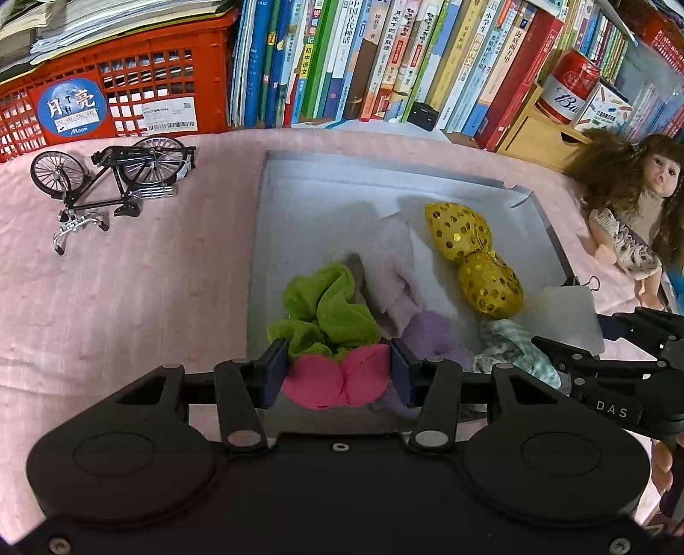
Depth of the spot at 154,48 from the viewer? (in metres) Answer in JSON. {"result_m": 0.199}
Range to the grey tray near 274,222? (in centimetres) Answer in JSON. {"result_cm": 25.8}
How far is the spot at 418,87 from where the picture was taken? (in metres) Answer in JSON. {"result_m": 0.355}
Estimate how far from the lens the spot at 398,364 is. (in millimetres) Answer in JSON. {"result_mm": 120}
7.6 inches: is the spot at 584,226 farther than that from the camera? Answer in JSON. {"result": true}
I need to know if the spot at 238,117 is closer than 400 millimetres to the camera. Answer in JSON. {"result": true}
